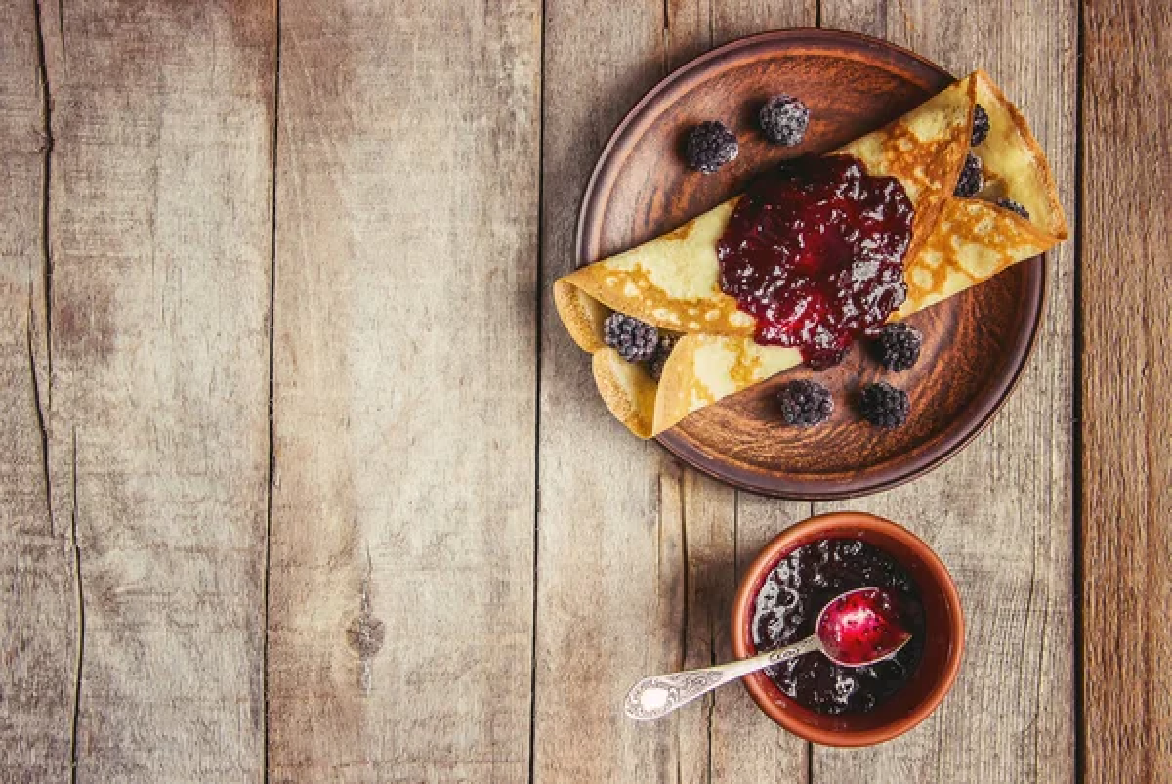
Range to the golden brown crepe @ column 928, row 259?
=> about 657 mm
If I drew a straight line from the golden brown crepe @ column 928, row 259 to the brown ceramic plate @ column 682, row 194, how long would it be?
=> about 118 mm
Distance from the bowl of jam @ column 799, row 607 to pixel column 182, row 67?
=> about 394 mm
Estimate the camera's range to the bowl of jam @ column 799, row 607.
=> about 665 mm
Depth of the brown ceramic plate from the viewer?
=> about 672 mm
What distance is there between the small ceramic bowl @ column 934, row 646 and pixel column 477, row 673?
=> about 219 mm
